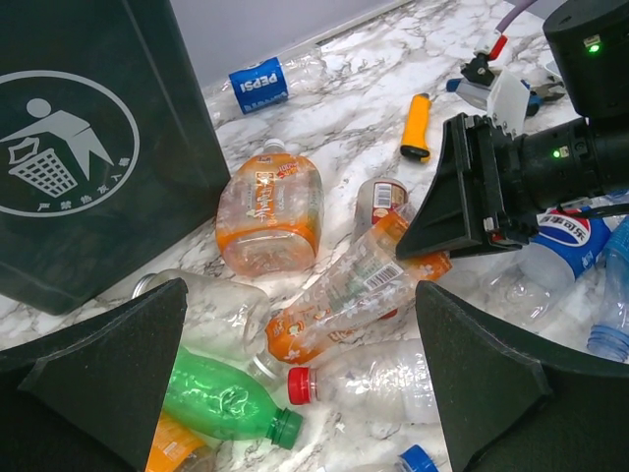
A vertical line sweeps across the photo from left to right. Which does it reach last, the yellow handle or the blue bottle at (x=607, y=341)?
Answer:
the blue bottle
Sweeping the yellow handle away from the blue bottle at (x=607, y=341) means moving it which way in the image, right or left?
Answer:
left
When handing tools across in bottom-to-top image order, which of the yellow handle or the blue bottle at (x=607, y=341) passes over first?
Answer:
the blue bottle
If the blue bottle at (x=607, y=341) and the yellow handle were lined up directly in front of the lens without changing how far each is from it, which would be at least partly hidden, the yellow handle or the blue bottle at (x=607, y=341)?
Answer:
the yellow handle
